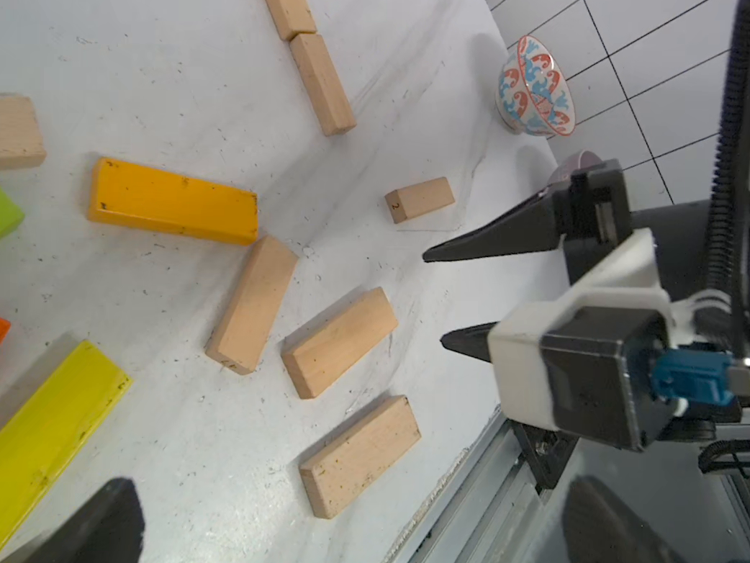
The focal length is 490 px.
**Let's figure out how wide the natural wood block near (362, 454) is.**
Best guess: 3.4 centimetres.

